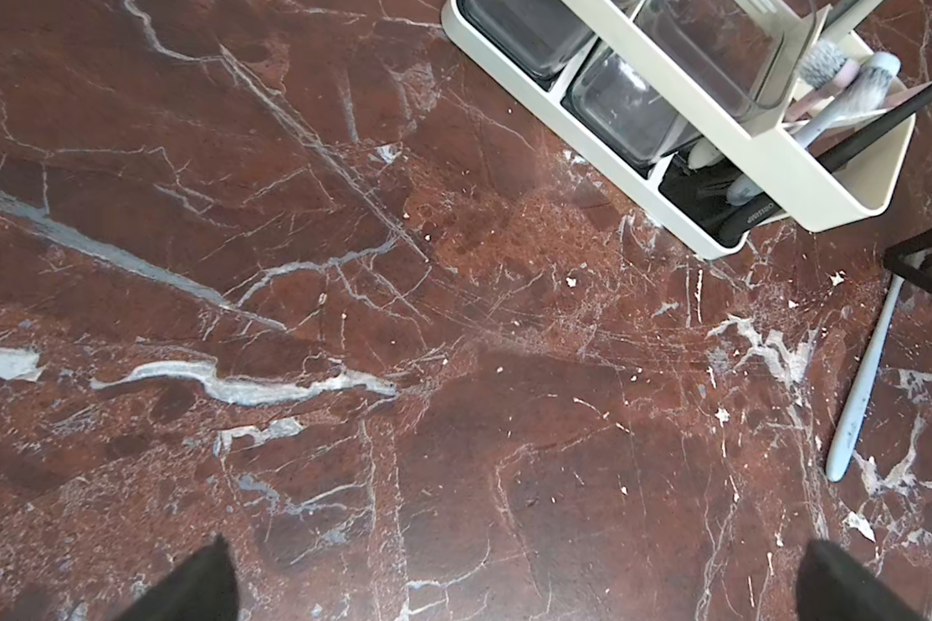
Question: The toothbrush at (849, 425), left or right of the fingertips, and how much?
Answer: 23.2 cm to the right.

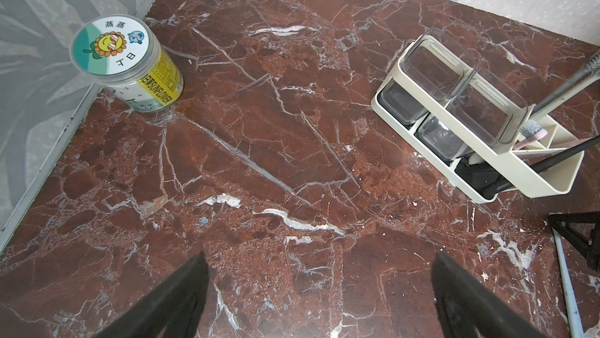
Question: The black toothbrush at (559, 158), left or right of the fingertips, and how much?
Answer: 28.3 cm to the right.

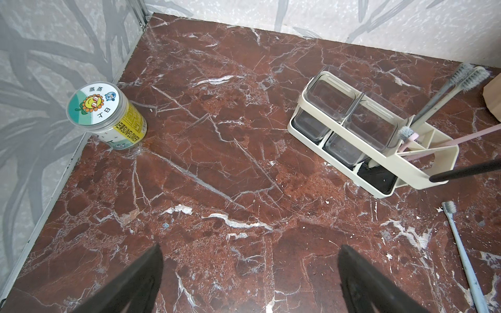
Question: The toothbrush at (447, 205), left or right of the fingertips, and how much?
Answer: 37.3 cm to the right.

